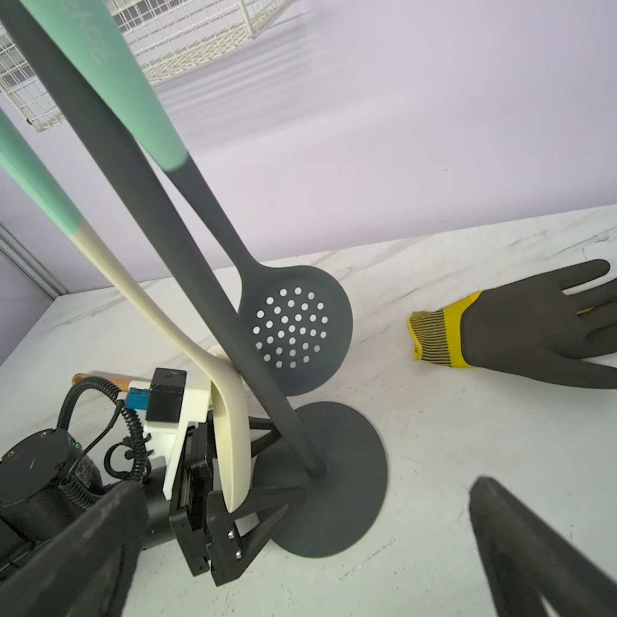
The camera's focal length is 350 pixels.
**what sideways move puts the gripper in line with the mint-green handle located at (x=76, y=22)?
a. left 2.8 inches
b. right 2.8 inches**
a

**Teleop question: on the wrist feed, do I drive up or down to aim at the mint-green handle located at (x=76, y=22)?
a. down
b. up**
b

**What distance separates the mint-green handle located at (x=76, y=22) from the camera?
a. 6.0 inches
b. 8.6 inches
c. 4.2 inches
d. 12.4 inches**
c

